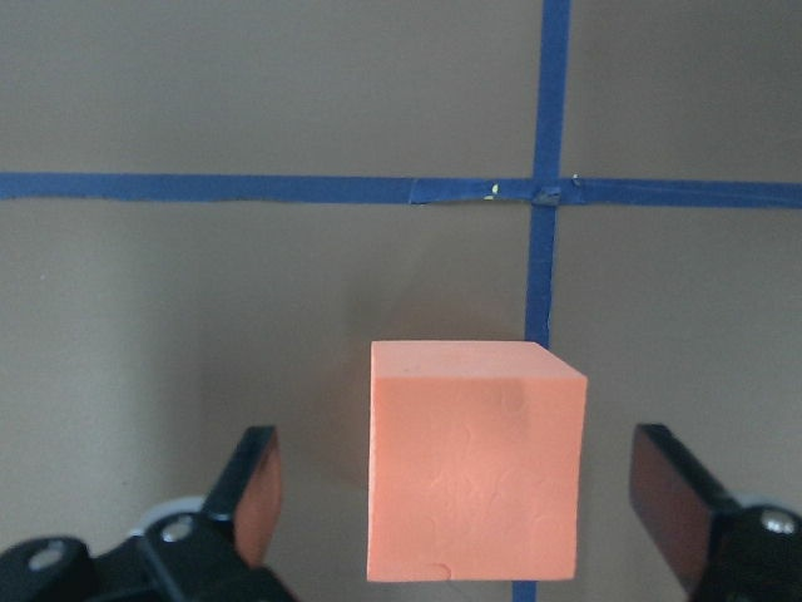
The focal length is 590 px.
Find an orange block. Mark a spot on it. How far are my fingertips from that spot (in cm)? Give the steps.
Where the fingertips would meet: at (453, 441), depth ~ 15.9 cm
Orange block: at (478, 419), depth ~ 16.6 cm
Forward = object depth - fingertip depth = 16.6 - 15.9 = 0.7 cm
Right of the fingertips ~ 0.7 cm
Down from the fingertips ~ -0.5 cm
Total distance = sqrt(forward**2 + right**2 + down**2) = sqrt(0.7**2 + 0.7**2 + (-0.5)**2) = 1.1 cm
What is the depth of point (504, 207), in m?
0.220
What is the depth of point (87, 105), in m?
0.209
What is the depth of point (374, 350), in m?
0.212
